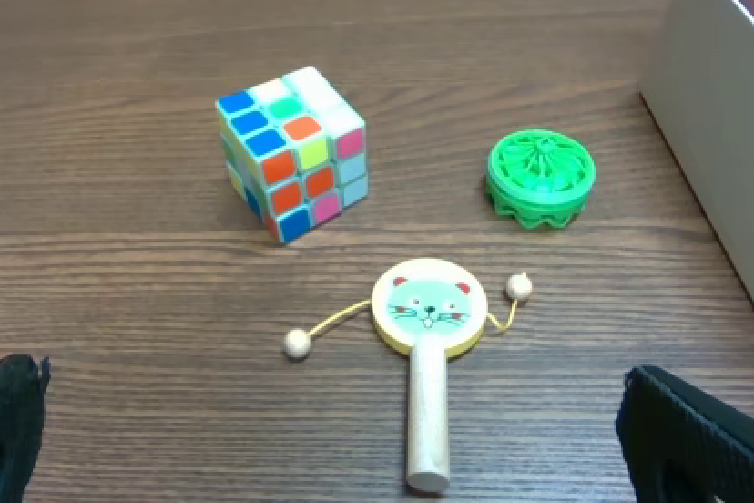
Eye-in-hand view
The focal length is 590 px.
<question>Working up from the photo's lower edge, would the green wheel be met sooner than the cat-face rattle?</question>
<answer>no</answer>
<question>Would pushing the cat-face rattle toward the colour cube at pixel (290, 123) send it rightward in this image?</question>
<answer>no</answer>
<question>When the green wheel is dragged toward the photo's centre, which side of it leads, right or left?</question>
<answer>left</answer>
<question>Suppose the wrist-camera picture is spun 180 degrees. Of the cat-face rattle or the green wheel, which ends up closer to the image's top?</question>
<answer>the cat-face rattle</answer>
<question>After swapping the positions of the green wheel and the colour cube at pixel (290, 123) in an editor, which side of the green wheel is the colour cube at pixel (290, 123) on, left or right?</question>
<answer>right</answer>
